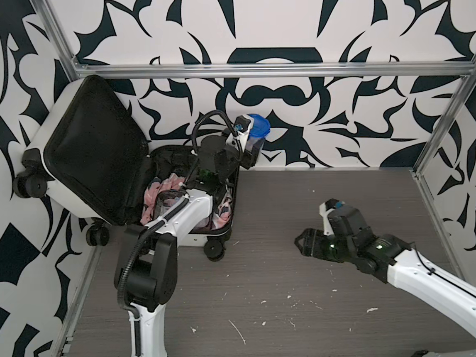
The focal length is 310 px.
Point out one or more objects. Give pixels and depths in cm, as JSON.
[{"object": "aluminium frame rail", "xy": [457, 68], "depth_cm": 97.0}]
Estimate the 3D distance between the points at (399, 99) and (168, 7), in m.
0.775
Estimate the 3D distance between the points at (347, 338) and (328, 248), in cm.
30.4
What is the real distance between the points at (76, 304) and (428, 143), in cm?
132.7
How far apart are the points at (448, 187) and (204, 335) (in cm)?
95.5
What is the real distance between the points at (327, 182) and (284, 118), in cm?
32.7
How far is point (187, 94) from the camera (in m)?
1.042
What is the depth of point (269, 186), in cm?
124.7
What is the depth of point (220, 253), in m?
0.969
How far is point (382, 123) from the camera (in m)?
1.132
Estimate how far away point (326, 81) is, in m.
1.015
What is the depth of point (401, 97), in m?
1.058
